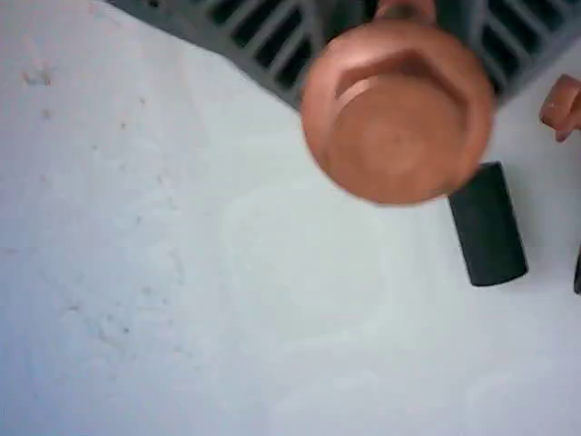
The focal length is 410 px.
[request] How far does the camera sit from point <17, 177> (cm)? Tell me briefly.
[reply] The camera sees point <17, 177> at a depth of 24.0 cm.
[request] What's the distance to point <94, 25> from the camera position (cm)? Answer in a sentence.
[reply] The distance between the camera and point <94, 25> comes out to 25.5 cm.
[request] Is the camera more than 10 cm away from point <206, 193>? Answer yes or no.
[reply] yes
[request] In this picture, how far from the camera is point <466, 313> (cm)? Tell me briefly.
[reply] In camera coordinates, point <466, 313> has a depth of 27.6 cm.
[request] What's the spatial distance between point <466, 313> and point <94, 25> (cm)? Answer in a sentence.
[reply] The segment joining point <466, 313> and point <94, 25> has a length of 30.0 cm.
